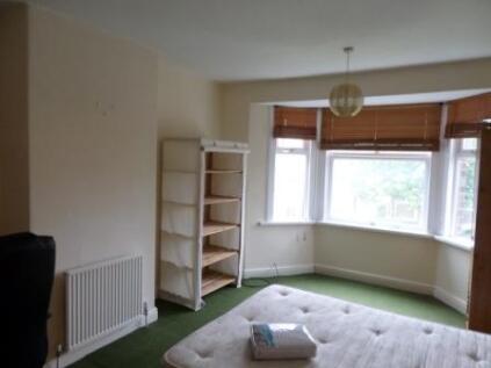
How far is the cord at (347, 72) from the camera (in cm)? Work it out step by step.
Endpoints: (348, 46), (348, 82)
Physical size ≈ 30.3 cm
Size in pixels = 82 - 46 = 36 px
Focal length ≈ 340 px
Distance from the camera = focal length · physical size / size in pixels = 340 · 30.3 / 36 = 286.2 cm
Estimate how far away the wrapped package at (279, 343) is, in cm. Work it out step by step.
Endpoints: (249, 341), (316, 341)
Physical size ≈ 40.3 cm
Size in pixels = 316 - 249 = 67 px
Distance from the camera = focal length · physical size / size in pixels = 340 · 40.3 / 67 = 204.5 cm
